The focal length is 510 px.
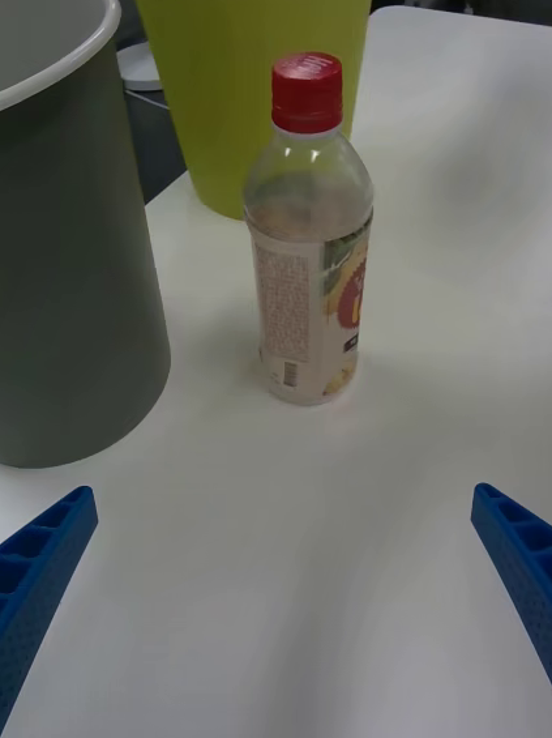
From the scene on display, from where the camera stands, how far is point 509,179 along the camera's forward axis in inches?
20.18

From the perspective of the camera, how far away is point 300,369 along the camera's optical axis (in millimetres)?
328

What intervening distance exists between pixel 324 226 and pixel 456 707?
24.1 centimetres

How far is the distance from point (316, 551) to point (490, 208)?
1.214 ft

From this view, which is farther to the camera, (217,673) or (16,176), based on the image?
(217,673)

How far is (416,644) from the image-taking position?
0.267 metres

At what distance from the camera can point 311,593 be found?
0.938ft

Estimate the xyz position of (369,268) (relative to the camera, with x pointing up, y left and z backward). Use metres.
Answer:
(0.088, -0.082, -0.443)

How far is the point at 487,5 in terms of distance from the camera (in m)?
1.103

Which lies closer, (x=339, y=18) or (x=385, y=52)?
(x=339, y=18)

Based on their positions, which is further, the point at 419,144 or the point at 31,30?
the point at 419,144

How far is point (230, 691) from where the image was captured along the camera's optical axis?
260 mm

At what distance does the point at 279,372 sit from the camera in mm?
339

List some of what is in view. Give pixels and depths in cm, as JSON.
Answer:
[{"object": "plastic bottle", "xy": [308, 234], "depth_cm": 24.4}]

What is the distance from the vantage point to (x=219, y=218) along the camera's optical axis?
1.640 ft

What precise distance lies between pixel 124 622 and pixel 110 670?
23 millimetres

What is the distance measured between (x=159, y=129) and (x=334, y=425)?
2.044 m

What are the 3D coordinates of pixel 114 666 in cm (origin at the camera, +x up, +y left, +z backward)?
(-15.4, 8.4, -27.1)
